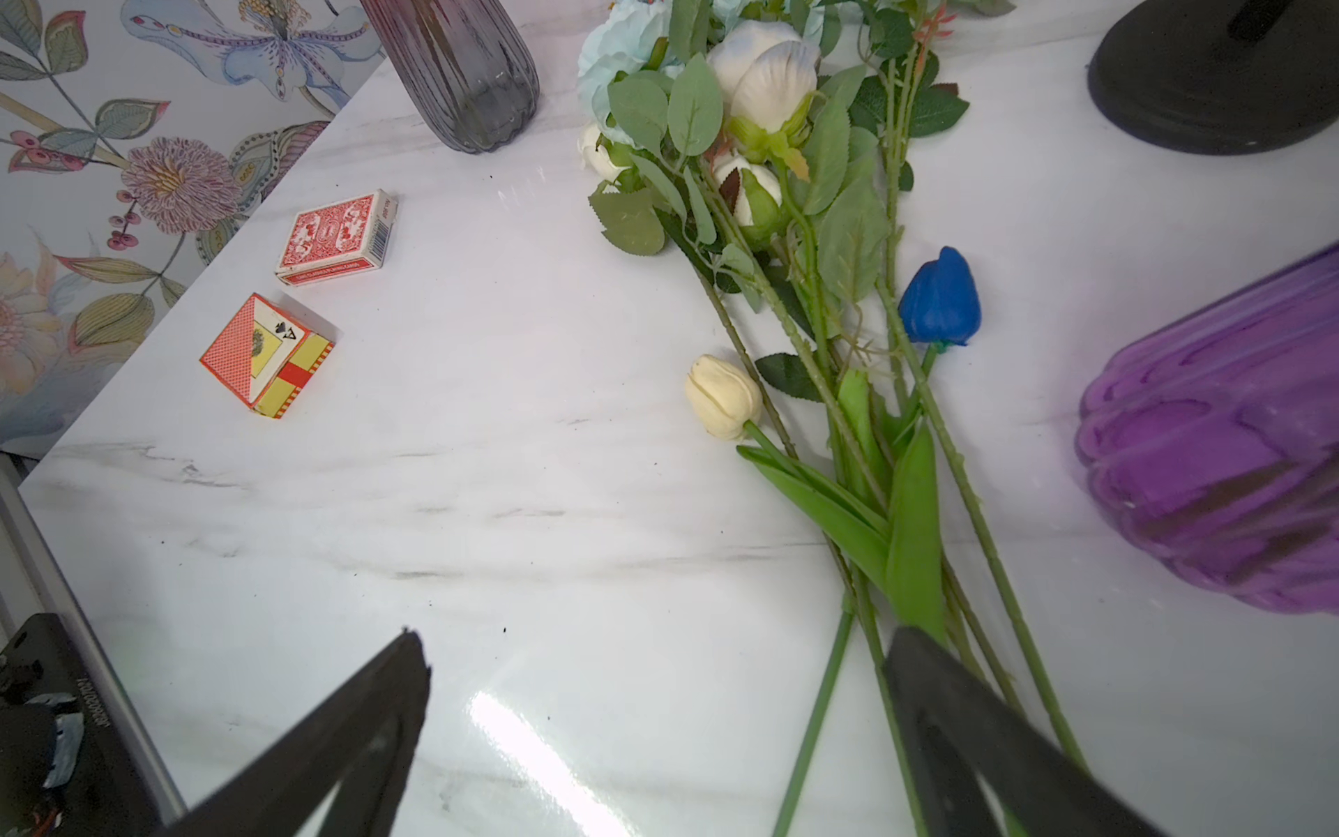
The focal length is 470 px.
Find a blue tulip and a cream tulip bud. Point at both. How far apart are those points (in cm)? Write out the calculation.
Blue tulip: at (941, 303), depth ~ 22.1 cm
Cream tulip bud: at (722, 390), depth ~ 23.4 cm
Gap in the image plane ~ 10.8 cm
Depth gap = 23.4 - 22.1 = 1.3 cm
Distance = sqrt(gap in the image plane**2 + depth gap**2) = sqrt(10.8**2 + 1.3**2) = 10.9 cm
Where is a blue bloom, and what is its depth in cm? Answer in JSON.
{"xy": [290, 56], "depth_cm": 50.4}
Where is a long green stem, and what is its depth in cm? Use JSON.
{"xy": [848, 614], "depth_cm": 20.9}
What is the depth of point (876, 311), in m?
0.26
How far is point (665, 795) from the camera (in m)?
0.21
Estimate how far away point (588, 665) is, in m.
0.23
